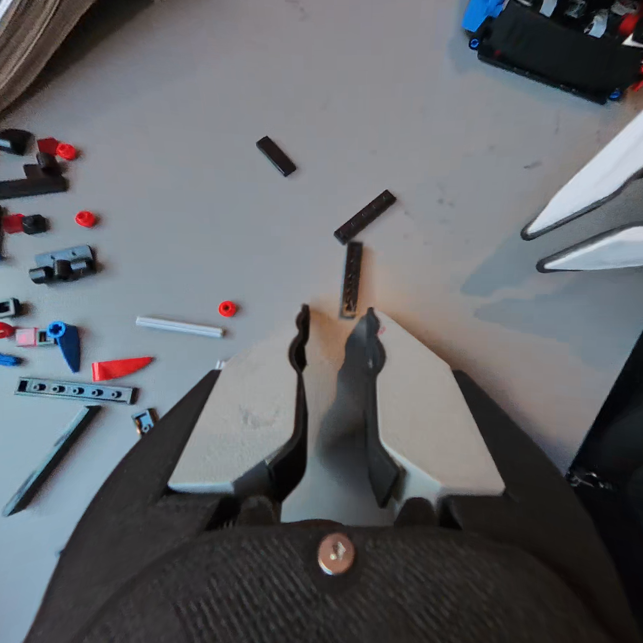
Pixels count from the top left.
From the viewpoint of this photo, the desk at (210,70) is 18.8cm away.
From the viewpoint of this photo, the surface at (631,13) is 17.9cm away.
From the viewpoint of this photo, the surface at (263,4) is 20.1cm away.
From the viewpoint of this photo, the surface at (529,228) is 12.5cm away.
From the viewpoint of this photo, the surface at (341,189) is 17.5cm away.
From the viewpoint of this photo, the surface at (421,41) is 20.1cm away.
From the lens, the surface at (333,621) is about 4.1cm away.
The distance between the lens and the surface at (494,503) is 5.7cm.
